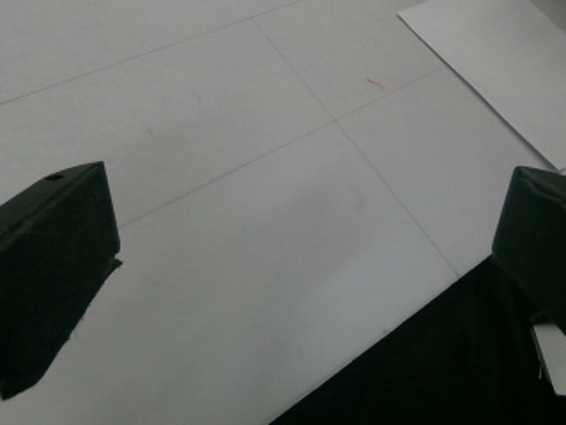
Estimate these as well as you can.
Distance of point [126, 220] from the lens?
0.180 m
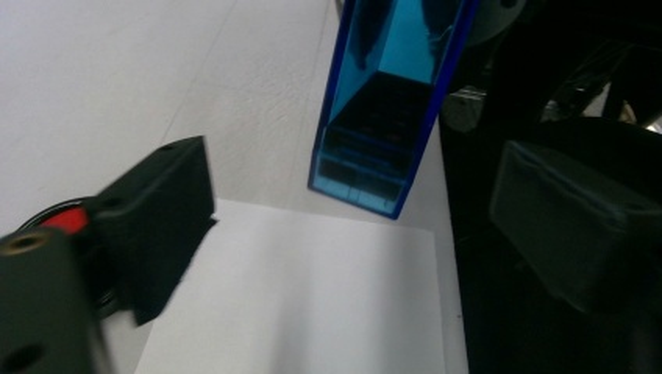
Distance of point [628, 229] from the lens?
0.060 m
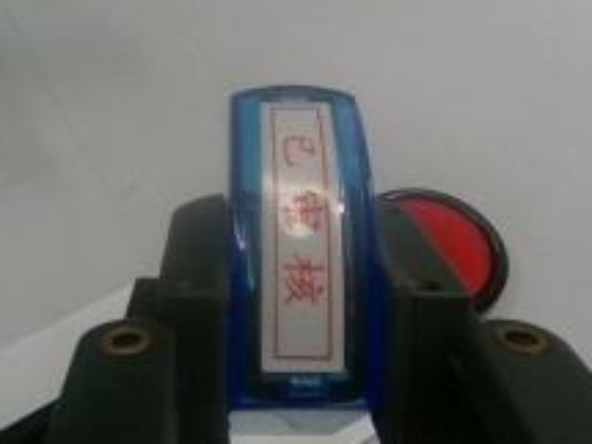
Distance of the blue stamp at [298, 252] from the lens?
0.091 m
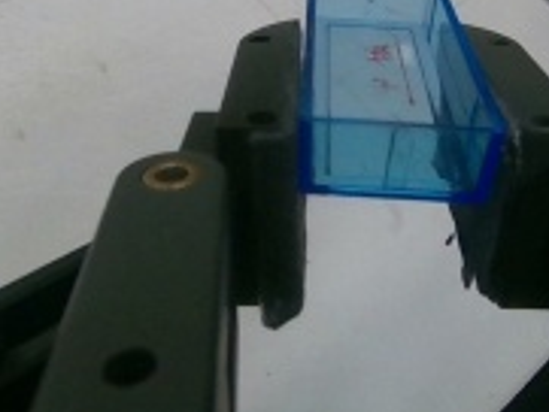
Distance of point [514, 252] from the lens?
0.090 m
